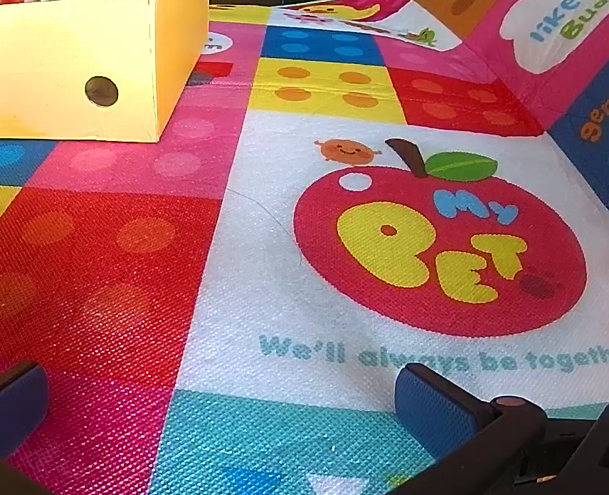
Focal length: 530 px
Input: Camera distance of the point at x=287, y=165?
Output: Relative to the camera, the point at x=287, y=165 sits at a depth of 25.2 cm.
Input: What is the distance between the camera and the point at x=91, y=99?
Output: The point at x=91, y=99 has a depth from the camera of 24.0 cm.
Input: Which object lies further away from the lens, the point at x=388, y=18 or the point at x=129, y=282?
Output: Of the point at x=388, y=18 and the point at x=129, y=282, the camera is farther from the point at x=388, y=18.
Input: Less than 40 cm between the lens and the point at x=48, y=135? Reply YES or NO.
Output: YES
Input: Let me know the depth of the point at x=83, y=15.
Output: Along the camera's viewing axis, the point at x=83, y=15 is 21.1 cm out.
Input: Is the point at x=273, y=442 less than 21 cm away from where the picture was taken? Reply YES or NO.
Output: YES
Input: dist the point at x=129, y=282 to the point at x=273, y=442?
Output: The Euclidean distance from the point at x=129, y=282 to the point at x=273, y=442 measures 7.9 cm.
Input: dist the point at x=48, y=135 to the point at x=83, y=15?
Output: A straight line from the point at x=48, y=135 to the point at x=83, y=15 would be 7.1 cm long.
